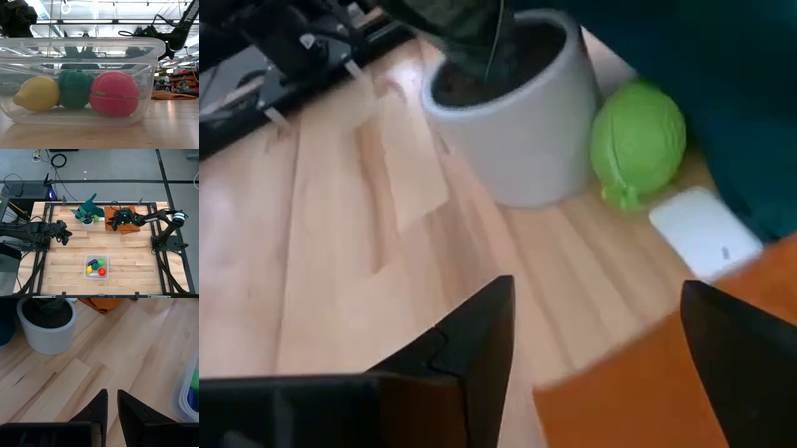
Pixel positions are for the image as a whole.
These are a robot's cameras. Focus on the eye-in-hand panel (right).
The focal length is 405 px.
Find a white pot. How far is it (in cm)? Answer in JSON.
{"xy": [511, 112], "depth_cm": 19.9}
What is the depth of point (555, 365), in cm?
19.1
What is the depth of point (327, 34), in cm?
48.8
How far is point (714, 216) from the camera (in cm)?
20.8
